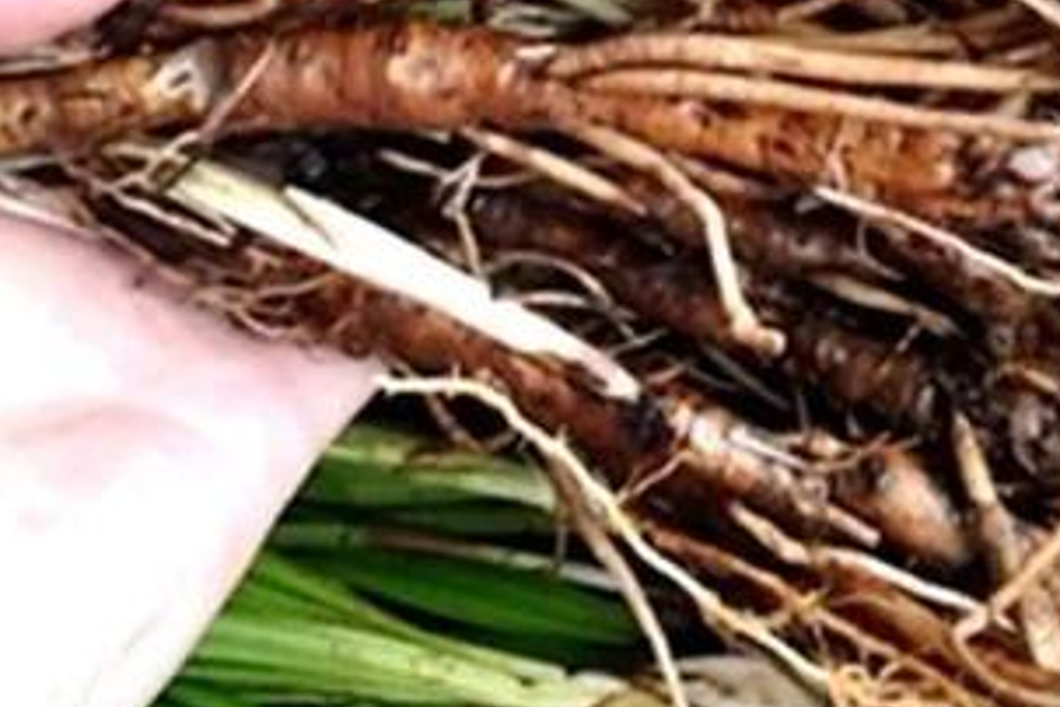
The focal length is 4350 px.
Report the depth value at the spot at pixel (x=64, y=285). Roughly 26.3 inches from the viewpoint.
If I'm looking through this camera, how far away is the white root section at (x=386, y=264)? I'd say 25.9 inches.
Range to the spot at pixel (x=953, y=463)? About 26.6 inches from the camera.
Determine whether the spot at pixel (x=953, y=670) is located at a distance greater than 20 inches from the camera. Yes or no? Yes
Straight-line distance, the spot at pixel (x=953, y=670) to the white root section at (x=386, y=264)? ~4.3 inches
What is the distance between the camera and the spot at pixel (x=697, y=257)? Somewhere near 26.3 inches.
